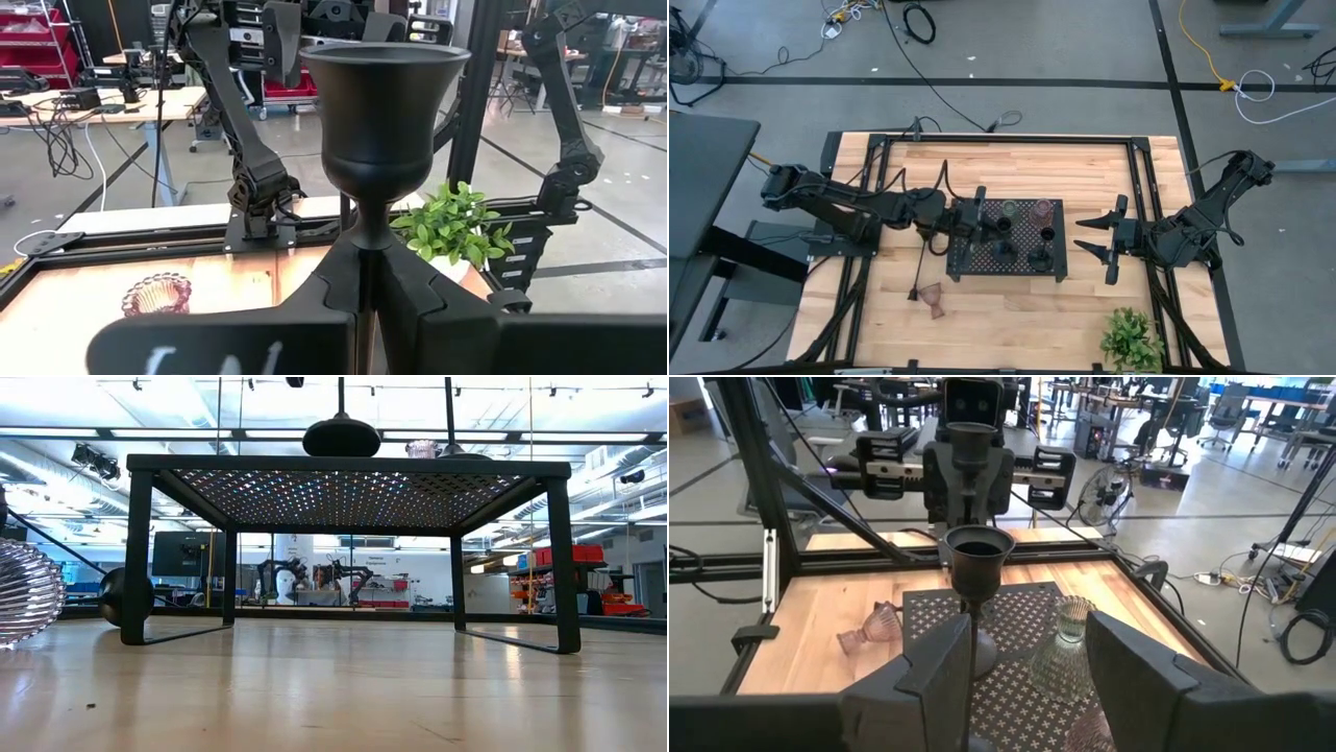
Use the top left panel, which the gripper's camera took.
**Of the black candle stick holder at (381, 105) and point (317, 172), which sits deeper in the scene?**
point (317, 172)

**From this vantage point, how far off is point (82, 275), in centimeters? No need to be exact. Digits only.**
54

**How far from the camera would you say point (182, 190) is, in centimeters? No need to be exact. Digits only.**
248

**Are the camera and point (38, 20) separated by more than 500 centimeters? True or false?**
False.

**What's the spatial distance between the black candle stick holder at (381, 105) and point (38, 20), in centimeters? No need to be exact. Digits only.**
492

